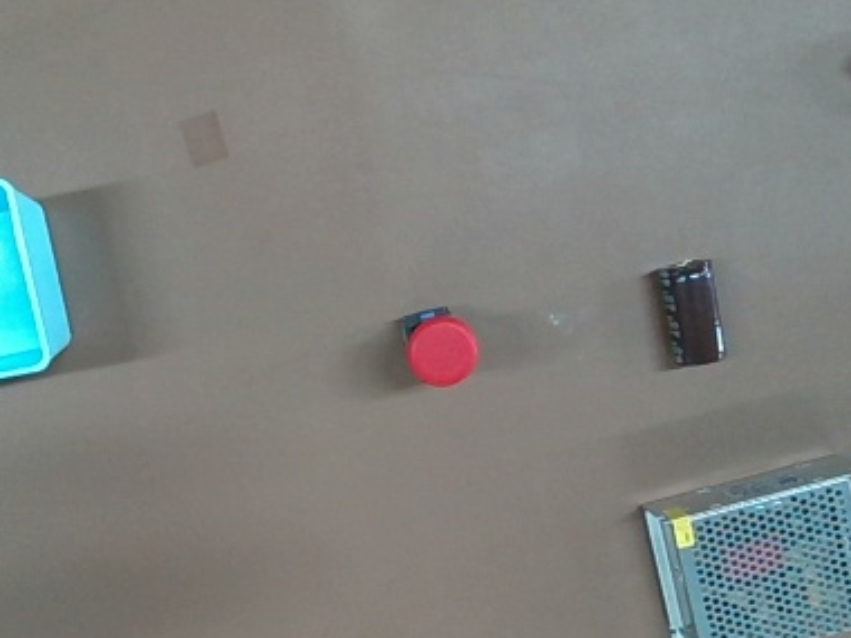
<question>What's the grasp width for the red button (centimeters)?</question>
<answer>About 3.8 centimeters</answer>
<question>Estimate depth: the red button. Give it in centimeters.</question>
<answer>About 47.7 centimeters</answer>
